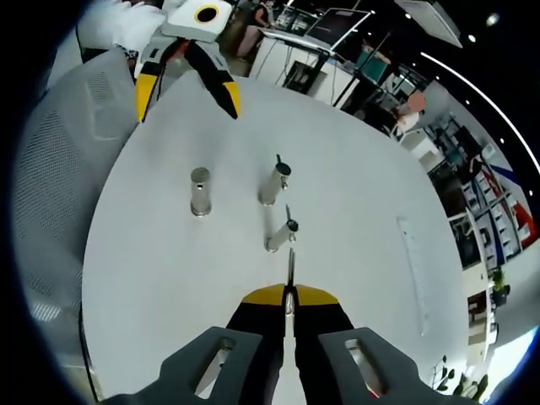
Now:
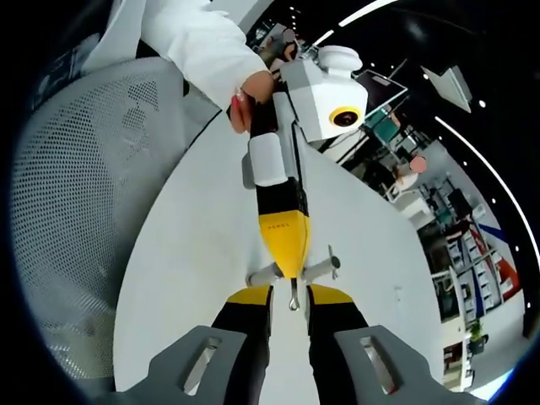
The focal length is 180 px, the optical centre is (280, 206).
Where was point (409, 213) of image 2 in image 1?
[418, 155]
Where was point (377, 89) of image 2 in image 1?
[342, 21]
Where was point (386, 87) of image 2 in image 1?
[350, 17]
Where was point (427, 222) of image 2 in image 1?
[437, 163]
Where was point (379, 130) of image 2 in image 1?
[367, 70]
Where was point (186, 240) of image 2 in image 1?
[138, 182]
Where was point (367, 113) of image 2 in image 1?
[334, 45]
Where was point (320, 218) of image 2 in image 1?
[286, 143]
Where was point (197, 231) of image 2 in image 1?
[147, 173]
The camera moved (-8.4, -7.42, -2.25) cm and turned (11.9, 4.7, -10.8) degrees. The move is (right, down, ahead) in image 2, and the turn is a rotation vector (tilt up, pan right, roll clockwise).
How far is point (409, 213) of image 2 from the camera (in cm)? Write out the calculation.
Same point in image 1: (418, 155)
Lens distortion: too large to triangulate
Estimated depth ≈ 291.6 cm
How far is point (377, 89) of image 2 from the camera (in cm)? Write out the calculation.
Same point in image 1: (342, 21)
Lens distortion: too large to triangulate
Estimated depth ≈ 55.3 cm
